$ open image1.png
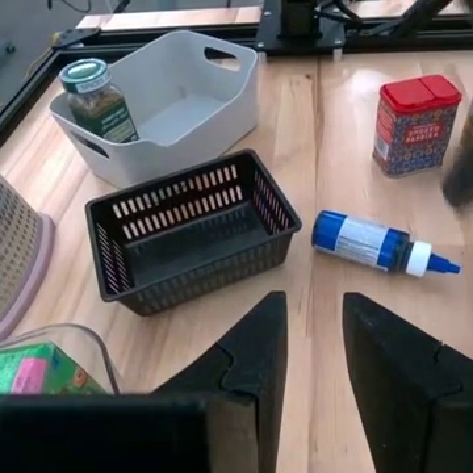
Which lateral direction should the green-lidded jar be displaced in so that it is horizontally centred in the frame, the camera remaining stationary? Right.
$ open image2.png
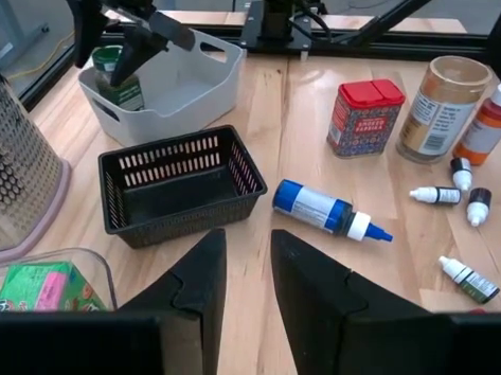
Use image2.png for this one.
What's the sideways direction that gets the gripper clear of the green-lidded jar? Right.
